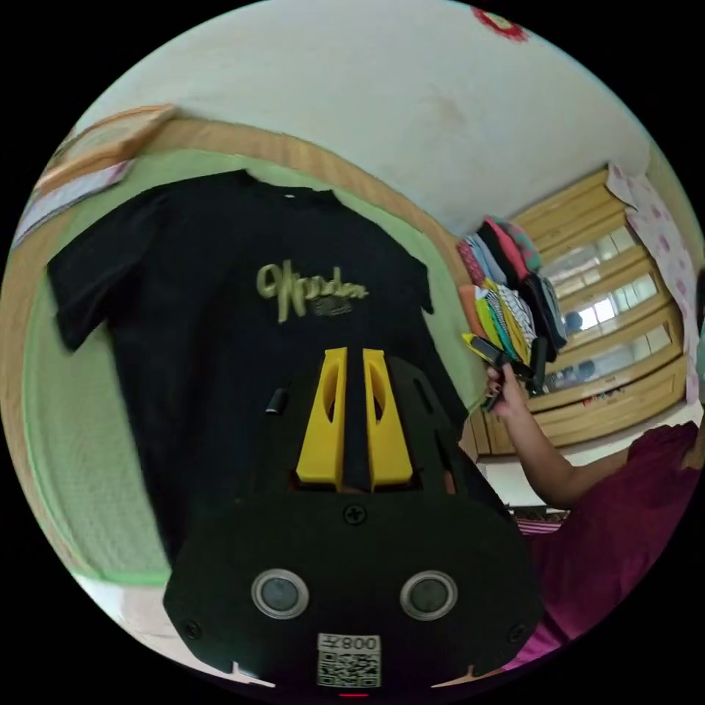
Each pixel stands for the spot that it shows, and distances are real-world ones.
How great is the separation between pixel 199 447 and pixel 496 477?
221.7 centimetres

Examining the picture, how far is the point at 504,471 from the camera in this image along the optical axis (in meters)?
1.61

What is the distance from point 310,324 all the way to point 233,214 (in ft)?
0.80

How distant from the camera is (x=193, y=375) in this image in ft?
0.61

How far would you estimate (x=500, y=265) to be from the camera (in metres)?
0.96

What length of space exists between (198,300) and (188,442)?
167mm

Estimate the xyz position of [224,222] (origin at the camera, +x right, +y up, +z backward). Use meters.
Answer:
(-0.216, 0.225, -0.253)

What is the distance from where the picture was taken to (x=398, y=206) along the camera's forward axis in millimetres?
746

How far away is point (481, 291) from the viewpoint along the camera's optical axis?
0.73 meters

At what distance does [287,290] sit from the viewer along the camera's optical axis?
29.7 centimetres

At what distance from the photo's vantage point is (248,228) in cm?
27.9

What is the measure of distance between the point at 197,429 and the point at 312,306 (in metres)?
0.24

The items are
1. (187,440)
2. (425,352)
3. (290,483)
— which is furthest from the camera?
(425,352)

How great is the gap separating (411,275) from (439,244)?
1.879 feet

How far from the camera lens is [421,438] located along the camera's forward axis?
0.07m

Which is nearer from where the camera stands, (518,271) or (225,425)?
(225,425)

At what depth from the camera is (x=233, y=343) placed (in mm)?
226

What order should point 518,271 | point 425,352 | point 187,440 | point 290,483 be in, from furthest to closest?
point 518,271 > point 425,352 > point 187,440 > point 290,483

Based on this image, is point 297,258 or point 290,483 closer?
point 290,483

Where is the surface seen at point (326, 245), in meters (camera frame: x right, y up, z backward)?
(-0.061, 0.232, -0.383)

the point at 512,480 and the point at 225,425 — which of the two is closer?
the point at 225,425

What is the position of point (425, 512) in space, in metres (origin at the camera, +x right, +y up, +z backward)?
(0.019, -0.042, -0.046)

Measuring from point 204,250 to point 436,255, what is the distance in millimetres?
871
